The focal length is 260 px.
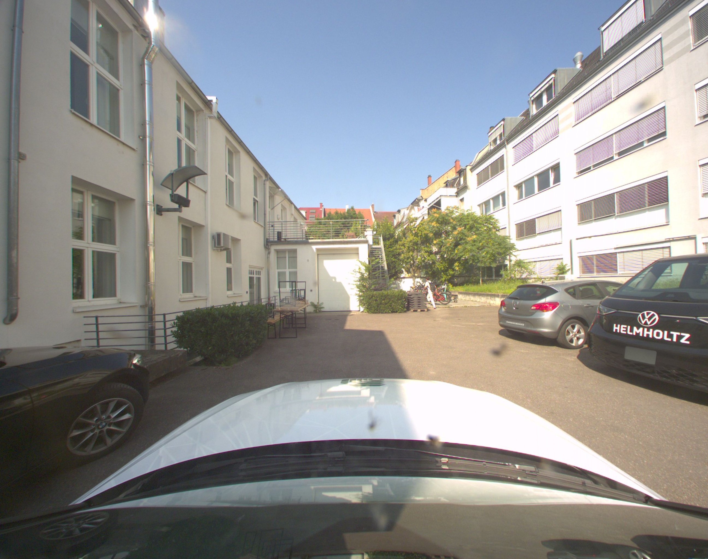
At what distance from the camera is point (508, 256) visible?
2202 cm

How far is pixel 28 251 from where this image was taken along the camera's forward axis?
4.15 m

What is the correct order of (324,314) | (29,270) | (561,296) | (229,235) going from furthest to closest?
1. (324,314)
2. (229,235)
3. (561,296)
4. (29,270)

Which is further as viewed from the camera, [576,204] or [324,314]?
[576,204]

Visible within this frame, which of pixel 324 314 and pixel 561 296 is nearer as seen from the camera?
pixel 561 296

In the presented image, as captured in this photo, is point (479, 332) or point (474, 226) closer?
point (479, 332)

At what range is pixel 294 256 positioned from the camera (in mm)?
15649

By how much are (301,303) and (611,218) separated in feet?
54.7

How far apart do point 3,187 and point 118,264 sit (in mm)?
2493

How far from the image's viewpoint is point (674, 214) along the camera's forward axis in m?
11.4

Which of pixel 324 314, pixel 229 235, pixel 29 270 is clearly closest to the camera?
pixel 29 270

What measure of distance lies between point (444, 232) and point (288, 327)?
19.8 meters

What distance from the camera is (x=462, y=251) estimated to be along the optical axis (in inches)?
752

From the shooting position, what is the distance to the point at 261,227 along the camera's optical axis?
14.4m

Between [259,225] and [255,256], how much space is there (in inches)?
70.3

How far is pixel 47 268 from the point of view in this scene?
4.37m

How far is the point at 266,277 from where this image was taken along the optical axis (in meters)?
15.0

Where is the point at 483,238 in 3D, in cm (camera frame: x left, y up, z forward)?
(-935, 290, 1986)

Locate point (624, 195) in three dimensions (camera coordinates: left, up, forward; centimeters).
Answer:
(-1335, 409, 1333)

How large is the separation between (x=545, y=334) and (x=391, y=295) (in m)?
7.62

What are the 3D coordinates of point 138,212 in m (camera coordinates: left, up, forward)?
(5.21, 1.52, 6.25)

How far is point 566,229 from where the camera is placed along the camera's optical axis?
54.4 feet

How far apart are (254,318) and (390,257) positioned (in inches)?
831
